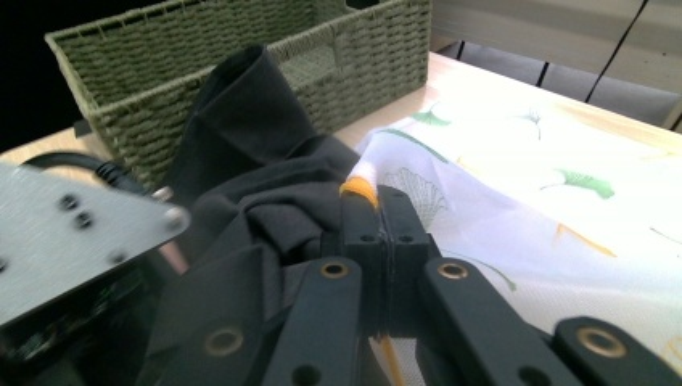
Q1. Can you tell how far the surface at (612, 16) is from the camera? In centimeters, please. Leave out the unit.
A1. 107.7

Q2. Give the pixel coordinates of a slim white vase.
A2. Not in this picture

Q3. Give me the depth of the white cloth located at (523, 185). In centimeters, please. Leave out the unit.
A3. 32.4

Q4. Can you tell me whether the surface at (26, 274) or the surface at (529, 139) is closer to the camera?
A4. surface at (26, 274)

